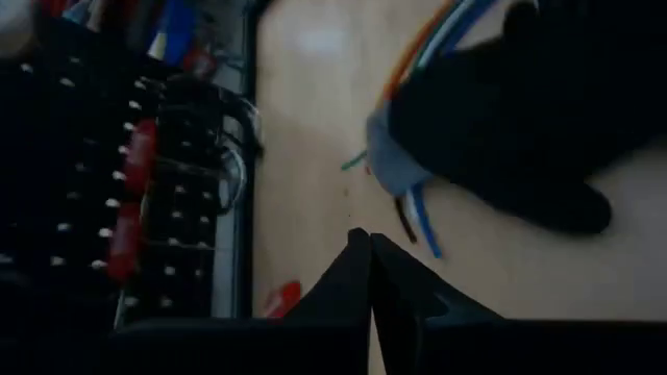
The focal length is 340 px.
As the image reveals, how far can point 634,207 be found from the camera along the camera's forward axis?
161 mm

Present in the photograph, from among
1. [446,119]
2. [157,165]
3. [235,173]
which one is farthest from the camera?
[235,173]

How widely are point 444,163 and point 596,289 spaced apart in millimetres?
99

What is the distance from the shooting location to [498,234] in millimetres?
205

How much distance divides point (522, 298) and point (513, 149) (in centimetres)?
8.4

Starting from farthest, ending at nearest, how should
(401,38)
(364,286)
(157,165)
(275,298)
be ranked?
1. (157,165)
2. (275,298)
3. (401,38)
4. (364,286)

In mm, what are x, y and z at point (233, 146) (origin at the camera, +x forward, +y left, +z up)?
(455, 138, 60)

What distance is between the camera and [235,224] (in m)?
0.424

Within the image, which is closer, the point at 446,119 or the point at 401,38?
the point at 446,119

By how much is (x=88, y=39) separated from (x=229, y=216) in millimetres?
266

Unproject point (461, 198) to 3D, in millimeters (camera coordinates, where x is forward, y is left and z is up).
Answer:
(230, -85, -5)

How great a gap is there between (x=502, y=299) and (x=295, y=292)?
196 mm

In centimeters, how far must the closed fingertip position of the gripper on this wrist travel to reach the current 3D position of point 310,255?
23.3

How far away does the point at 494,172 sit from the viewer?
183 millimetres

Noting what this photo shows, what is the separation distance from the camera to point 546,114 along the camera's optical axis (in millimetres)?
164

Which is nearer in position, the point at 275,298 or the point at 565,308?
the point at 565,308

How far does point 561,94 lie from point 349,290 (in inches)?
6.14

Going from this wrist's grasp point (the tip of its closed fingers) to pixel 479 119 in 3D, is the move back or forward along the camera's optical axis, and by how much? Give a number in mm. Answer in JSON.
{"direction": "forward", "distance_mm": 80}

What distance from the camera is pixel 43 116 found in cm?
33.5

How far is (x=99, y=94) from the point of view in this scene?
1.250ft

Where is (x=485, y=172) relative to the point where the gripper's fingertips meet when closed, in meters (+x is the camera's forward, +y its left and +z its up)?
(0.076, -0.072, 0.029)

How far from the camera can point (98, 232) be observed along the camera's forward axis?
1.073 ft

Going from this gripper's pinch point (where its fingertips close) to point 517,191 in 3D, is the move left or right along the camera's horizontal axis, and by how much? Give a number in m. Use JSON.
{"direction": "right", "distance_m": 0.086}

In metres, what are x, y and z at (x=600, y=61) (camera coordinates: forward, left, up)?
(0.155, -0.123, 0.060)

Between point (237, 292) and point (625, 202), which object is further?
point (237, 292)

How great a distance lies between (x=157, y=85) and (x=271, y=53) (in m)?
0.175

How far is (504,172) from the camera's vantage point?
18.0 cm
